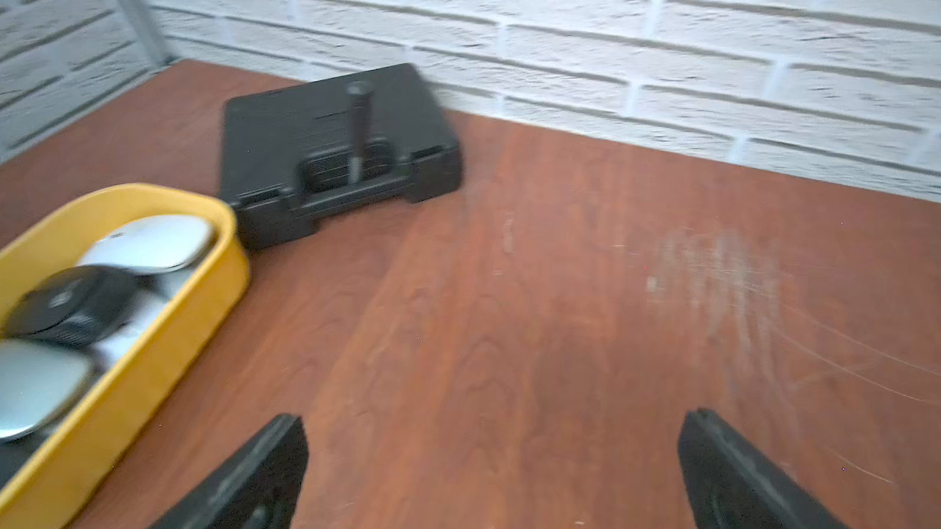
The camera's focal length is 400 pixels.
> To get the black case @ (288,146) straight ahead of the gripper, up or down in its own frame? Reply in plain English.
In the tool frame, pointing straight at the black case @ (288,146) requires the gripper to move down.
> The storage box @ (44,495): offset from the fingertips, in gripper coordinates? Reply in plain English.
The hand-frame displacement from the fingertips to the storage box @ (44,495) is 10.3 inches left, 5.9 inches down and 2.8 inches forward.
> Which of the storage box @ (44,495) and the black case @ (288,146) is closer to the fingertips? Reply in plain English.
Out of the black case @ (288,146) and the storage box, the TCP is closer to the storage box.
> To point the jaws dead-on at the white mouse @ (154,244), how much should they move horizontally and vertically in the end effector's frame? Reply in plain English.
In gripper coordinates, pointing the fingers straight at the white mouse @ (154,244) calls for a shift of 11.4 inches left and 3.3 inches down.
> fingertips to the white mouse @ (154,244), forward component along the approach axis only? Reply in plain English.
The remaining forward travel before the fingers are even with the white mouse @ (154,244) is 8.7 inches.
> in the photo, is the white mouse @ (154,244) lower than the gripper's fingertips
No.
